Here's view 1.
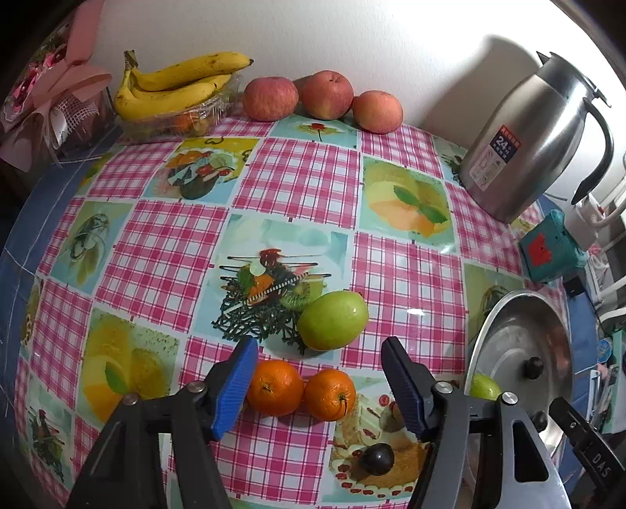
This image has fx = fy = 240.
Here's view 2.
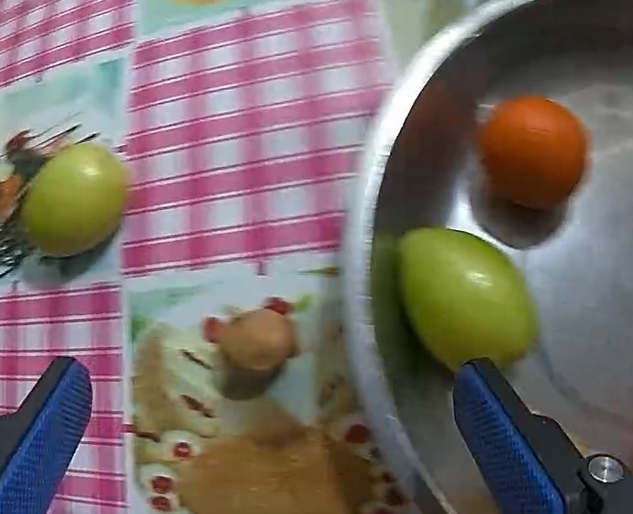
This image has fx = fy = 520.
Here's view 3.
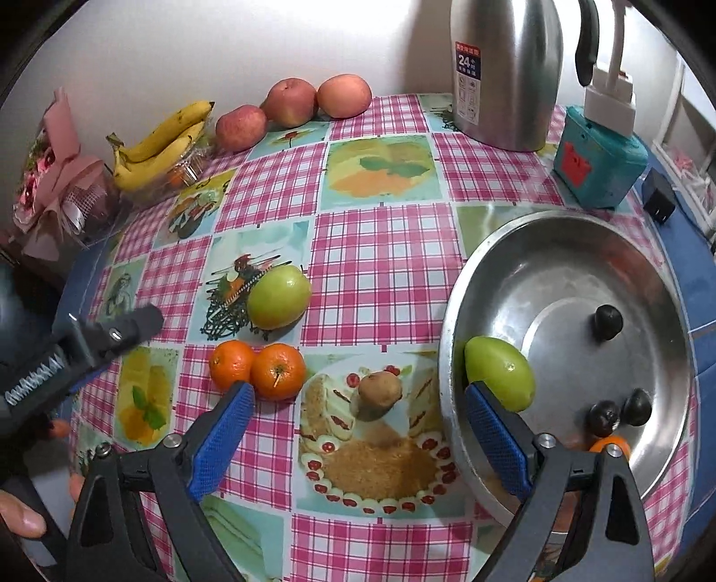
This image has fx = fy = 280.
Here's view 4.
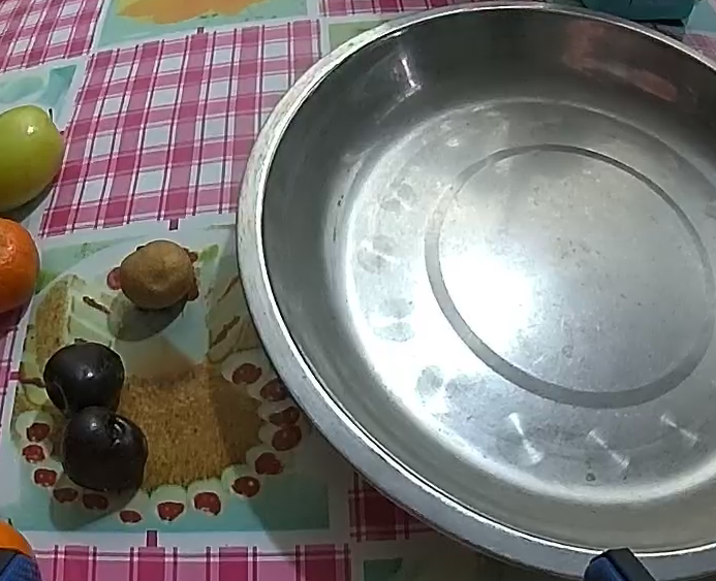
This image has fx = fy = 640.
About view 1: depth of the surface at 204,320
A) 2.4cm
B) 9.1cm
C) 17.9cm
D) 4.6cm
C
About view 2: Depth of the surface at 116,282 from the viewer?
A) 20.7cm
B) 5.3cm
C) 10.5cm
A
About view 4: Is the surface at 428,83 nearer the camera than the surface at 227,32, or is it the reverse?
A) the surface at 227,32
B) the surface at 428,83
B
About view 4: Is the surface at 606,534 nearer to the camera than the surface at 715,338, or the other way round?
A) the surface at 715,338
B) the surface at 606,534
B
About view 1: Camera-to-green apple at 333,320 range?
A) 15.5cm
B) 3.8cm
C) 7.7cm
A
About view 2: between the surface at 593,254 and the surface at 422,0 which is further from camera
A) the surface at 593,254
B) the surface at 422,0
B
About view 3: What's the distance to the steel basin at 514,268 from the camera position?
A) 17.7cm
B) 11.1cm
A
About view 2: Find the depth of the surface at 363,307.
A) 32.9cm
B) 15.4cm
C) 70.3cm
B
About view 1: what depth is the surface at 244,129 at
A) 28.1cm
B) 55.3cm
A
